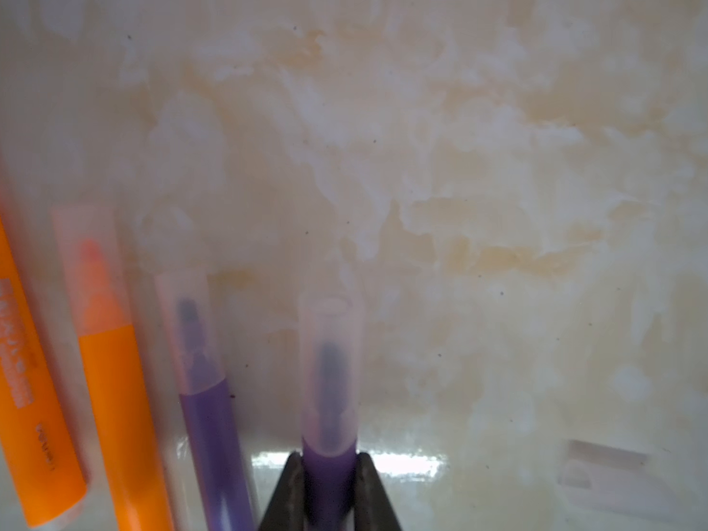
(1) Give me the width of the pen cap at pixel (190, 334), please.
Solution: around 1.6 cm
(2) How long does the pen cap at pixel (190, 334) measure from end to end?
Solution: around 3.8 cm
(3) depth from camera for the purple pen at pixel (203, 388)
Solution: around 10.1 cm
